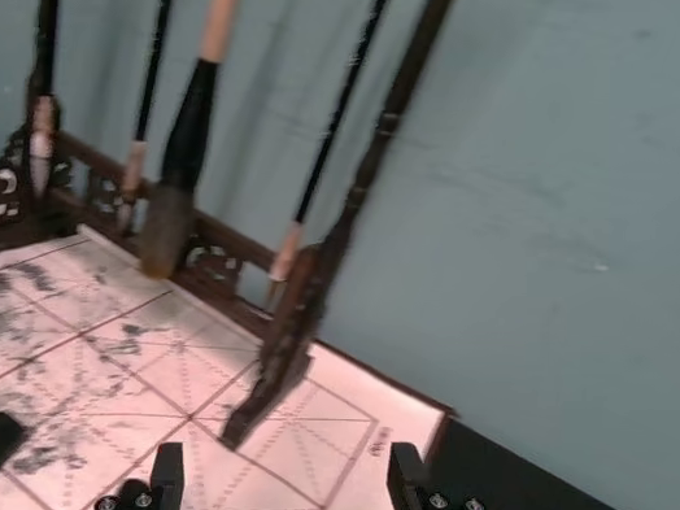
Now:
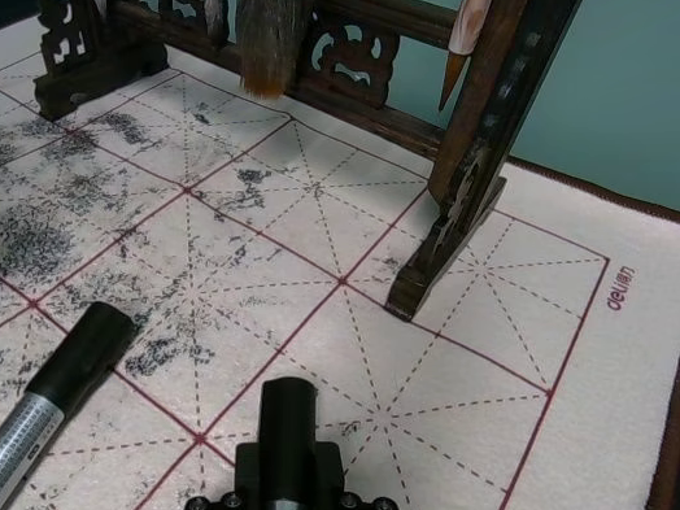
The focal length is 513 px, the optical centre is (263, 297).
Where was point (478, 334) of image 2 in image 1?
[281, 464]
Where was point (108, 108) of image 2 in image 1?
[24, 258]
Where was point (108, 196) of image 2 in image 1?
[15, 330]
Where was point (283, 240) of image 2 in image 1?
[151, 382]
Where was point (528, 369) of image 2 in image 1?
[311, 491]
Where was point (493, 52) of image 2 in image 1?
[296, 283]
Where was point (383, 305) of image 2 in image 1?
[218, 437]
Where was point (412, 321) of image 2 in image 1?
[236, 451]
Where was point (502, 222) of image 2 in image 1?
[310, 387]
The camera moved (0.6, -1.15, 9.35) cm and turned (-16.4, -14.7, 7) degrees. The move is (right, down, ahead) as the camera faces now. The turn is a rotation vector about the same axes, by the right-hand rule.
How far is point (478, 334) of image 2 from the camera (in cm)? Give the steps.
In image 1: (281, 464)
Lens distortion: small
With the camera's turn undone = (281, 464) rotated by (16.4, 14.7, -7) degrees = (425, 304)
Disparity in x = 425 - 478 = -53 px
Pixels from centre = 425 - 263 = 162 px
Depth = (focal length · move right - pixels from centre · move ahead) / disparity = (513 · 0.6 - 162 · 9.35) / (-53) = (307.8 - 1514.7) / (-53) = -1206.9 / (-53) = 22.8 cm
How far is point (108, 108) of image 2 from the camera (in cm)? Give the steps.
In image 1: (24, 258)
Lens distortion: small
With the camera's turn undone = (24, 258) rotated by (16.4, 14.7, -7) degrees = (150, 134)
Disparity in x = 150 - 108 = 42 px
Pixels from centre = 150 - 263 = -113 px
Depth = (focal length · move right - pixels from centre · move ahead) / disparity = (513 · 0.6 - (-113) · 9.35) / 42 = (307.8 - (-1056.55)) / 42 = 1364.35 / 42 = 32.5 cm
